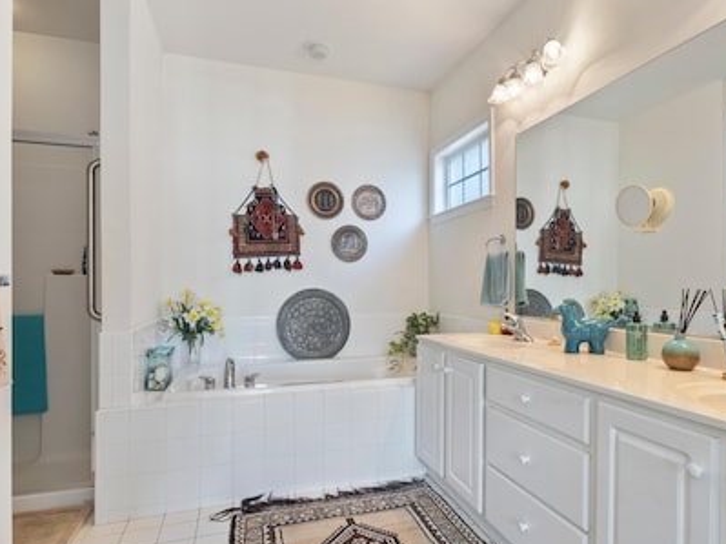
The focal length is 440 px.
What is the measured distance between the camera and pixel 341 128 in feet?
11.9

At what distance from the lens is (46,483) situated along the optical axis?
2.53 m

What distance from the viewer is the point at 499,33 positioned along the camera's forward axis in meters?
2.73

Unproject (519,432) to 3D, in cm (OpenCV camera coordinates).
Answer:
(59, 60, 159)

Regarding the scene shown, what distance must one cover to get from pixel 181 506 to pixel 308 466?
26.4 inches

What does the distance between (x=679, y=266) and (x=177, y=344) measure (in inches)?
118

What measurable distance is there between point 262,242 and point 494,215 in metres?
1.73

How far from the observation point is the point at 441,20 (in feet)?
8.94

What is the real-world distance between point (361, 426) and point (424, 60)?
101 inches

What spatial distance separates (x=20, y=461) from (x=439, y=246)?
295 cm

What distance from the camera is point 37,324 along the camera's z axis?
257cm

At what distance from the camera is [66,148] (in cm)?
274

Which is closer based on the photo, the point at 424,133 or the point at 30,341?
the point at 30,341

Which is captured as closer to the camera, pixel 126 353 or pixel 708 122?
pixel 708 122

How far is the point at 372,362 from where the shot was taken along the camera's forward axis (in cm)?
350

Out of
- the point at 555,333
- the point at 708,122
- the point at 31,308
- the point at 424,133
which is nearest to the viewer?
the point at 708,122

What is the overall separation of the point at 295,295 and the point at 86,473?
1677 millimetres

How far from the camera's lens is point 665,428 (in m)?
1.01

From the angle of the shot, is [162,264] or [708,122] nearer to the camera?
[708,122]

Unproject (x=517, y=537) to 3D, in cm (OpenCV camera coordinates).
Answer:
(58, 99, 157)

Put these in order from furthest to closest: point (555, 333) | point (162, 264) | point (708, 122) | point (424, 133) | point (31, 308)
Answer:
point (424, 133), point (162, 264), point (31, 308), point (555, 333), point (708, 122)

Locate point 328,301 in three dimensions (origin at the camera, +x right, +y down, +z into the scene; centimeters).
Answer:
(-25, 24, 358)

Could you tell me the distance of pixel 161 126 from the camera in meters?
3.10
